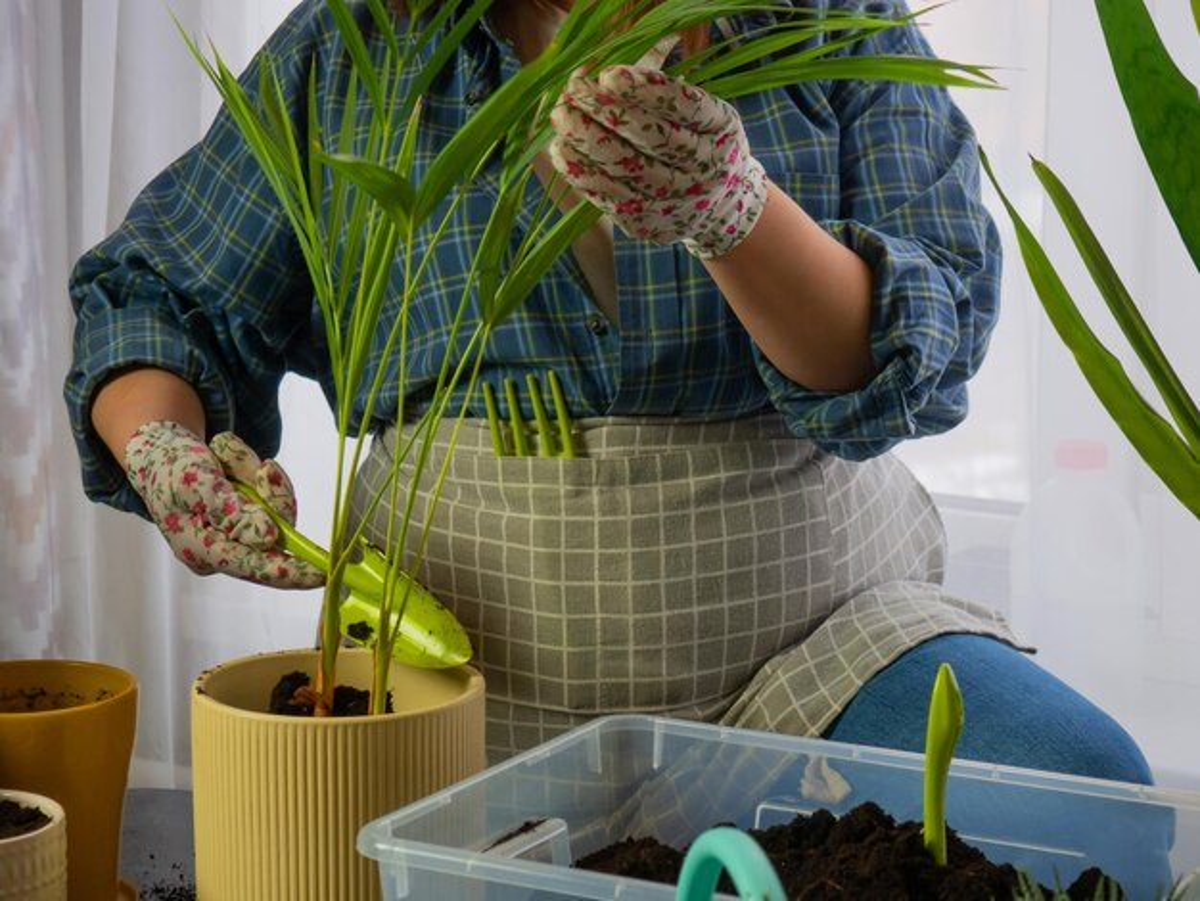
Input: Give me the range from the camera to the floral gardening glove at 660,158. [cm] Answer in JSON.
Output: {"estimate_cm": 149.8}
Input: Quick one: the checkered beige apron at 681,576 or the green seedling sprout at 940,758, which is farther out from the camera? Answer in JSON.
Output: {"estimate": "checkered beige apron"}
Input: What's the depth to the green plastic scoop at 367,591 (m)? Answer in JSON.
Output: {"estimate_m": 1.739}
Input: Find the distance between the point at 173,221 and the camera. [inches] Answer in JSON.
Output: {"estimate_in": 85.0}
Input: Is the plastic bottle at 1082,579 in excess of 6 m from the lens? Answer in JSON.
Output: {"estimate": false}
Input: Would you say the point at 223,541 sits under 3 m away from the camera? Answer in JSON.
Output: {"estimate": true}
